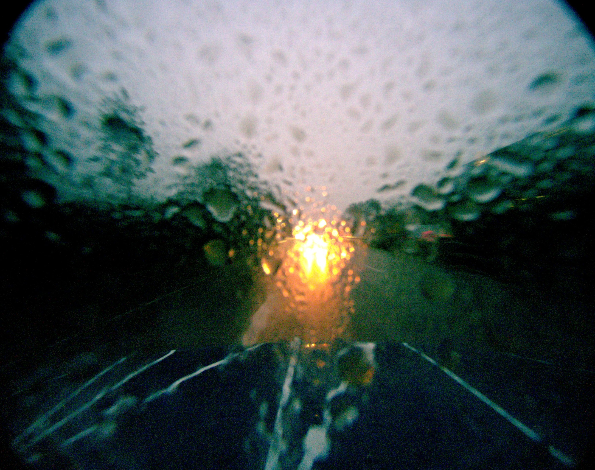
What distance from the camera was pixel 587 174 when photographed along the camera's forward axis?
66.1 ft

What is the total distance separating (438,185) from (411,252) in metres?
35.4

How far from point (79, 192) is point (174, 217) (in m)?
9.91

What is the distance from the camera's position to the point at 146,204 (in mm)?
19703

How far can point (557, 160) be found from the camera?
21.5 metres

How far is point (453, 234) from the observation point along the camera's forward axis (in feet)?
71.2

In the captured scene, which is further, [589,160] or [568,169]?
[568,169]

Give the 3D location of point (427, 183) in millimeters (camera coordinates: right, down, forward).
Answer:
(27268, -11352, 44120)

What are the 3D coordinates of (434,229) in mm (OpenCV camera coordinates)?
(15071, -848, 23171)

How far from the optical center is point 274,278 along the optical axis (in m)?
8.21

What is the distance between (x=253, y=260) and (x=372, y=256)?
342 inches

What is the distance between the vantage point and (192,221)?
20.3 metres

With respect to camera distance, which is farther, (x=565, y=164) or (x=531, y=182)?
(x=531, y=182)

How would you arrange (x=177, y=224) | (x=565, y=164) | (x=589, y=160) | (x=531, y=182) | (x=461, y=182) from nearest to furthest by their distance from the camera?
(x=177, y=224) < (x=589, y=160) < (x=565, y=164) < (x=531, y=182) < (x=461, y=182)

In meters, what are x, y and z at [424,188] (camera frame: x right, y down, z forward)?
(27.07, -10.50, 44.90)

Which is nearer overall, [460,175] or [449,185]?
[460,175]

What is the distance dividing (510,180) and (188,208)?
3829cm

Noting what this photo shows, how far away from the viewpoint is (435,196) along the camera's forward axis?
42.9 metres

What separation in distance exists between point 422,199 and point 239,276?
152ft

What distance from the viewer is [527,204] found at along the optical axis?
2882 cm

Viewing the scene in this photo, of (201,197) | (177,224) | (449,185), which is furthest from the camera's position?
(449,185)

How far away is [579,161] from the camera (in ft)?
72.6

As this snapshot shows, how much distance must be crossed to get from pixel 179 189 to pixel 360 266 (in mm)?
31818
